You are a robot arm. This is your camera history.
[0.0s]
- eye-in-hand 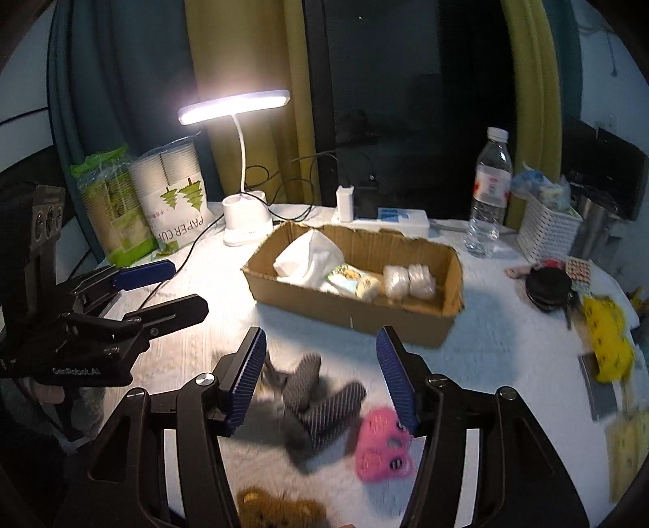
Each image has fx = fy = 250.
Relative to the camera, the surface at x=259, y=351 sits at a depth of 107 millimeters.
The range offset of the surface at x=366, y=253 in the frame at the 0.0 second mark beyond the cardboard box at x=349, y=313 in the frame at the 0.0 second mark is 92 millimeters.
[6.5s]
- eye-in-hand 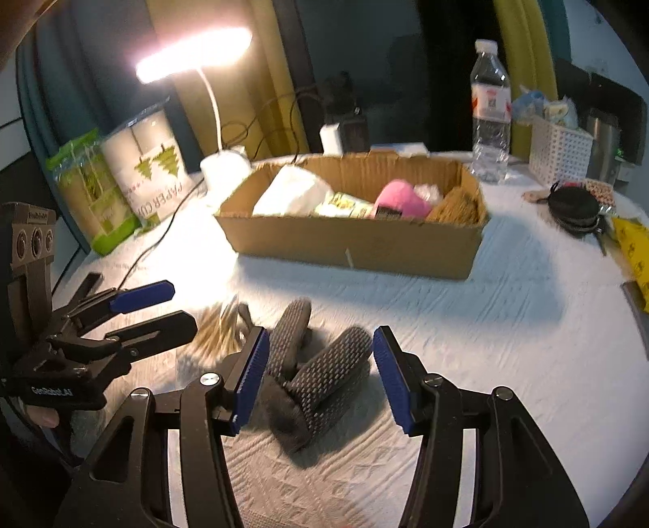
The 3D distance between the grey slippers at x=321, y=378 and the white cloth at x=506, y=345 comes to 144 millimeters.
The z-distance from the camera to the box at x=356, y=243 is 207 millimeters.
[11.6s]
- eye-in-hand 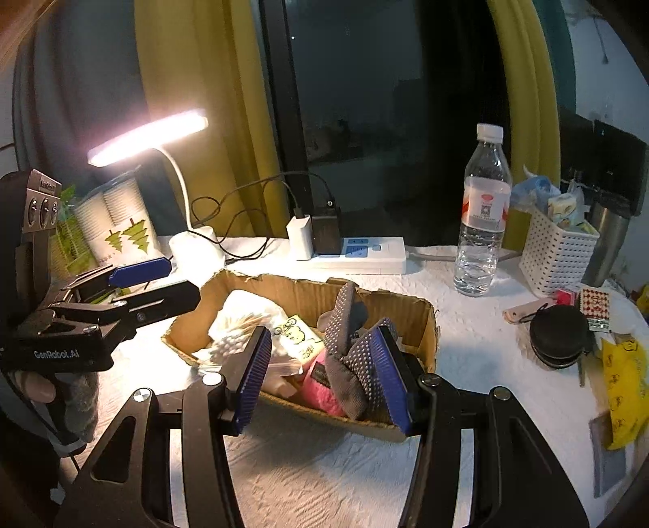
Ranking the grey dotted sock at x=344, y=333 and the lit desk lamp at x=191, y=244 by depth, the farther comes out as the lit desk lamp.
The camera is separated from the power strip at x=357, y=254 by 381 millimeters.
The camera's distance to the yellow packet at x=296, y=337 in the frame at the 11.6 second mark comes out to 257 millimeters.
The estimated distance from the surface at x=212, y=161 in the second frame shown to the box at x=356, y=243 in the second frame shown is 348 millimeters.
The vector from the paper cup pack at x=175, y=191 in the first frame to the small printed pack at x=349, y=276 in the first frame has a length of 368 millimeters.
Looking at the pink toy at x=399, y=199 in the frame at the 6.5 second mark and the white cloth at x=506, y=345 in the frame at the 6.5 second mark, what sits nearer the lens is the white cloth.
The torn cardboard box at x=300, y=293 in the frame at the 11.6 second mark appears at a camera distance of 278 millimeters.
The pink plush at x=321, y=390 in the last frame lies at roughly 197 millimeters from the camera.
